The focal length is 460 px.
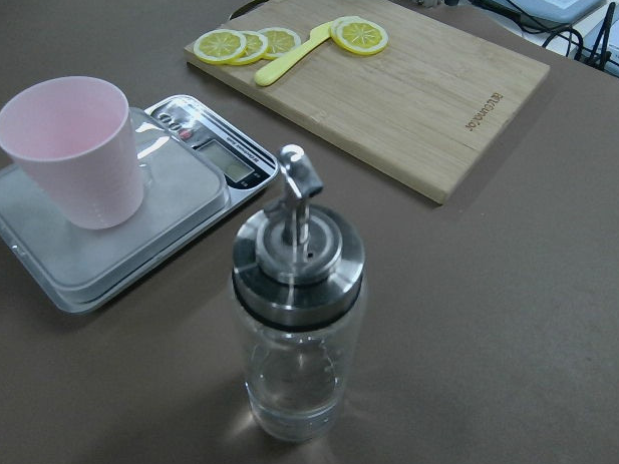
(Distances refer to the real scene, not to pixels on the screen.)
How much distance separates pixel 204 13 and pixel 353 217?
0.361m

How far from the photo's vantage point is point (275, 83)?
47.4cm

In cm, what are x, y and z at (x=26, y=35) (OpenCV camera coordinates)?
(-33.2, -23.1, 54.2)

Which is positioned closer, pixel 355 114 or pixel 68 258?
pixel 68 258

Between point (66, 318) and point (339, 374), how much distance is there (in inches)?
8.51

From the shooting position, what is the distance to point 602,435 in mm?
297

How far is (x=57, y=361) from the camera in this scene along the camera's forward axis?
0.317 m

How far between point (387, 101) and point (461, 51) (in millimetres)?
128

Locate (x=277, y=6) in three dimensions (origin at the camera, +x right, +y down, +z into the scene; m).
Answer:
(-0.039, -0.274, 0.561)

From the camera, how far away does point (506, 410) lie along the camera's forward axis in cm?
30.5

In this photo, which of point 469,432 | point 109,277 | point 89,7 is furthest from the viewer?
point 89,7

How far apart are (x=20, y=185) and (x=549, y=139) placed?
18.71 inches

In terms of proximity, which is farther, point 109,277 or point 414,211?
point 414,211

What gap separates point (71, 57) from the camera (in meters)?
0.518

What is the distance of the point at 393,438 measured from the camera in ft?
0.962

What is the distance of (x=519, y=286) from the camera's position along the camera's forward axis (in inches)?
14.17

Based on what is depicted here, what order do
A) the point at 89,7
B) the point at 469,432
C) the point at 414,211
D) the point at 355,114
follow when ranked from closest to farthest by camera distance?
the point at 469,432
the point at 414,211
the point at 355,114
the point at 89,7

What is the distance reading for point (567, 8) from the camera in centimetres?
74.1

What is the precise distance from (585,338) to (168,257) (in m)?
0.319

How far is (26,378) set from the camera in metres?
0.309

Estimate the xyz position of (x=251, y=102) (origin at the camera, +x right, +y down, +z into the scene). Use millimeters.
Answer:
(-60, -134, 480)

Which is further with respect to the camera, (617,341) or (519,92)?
(519,92)
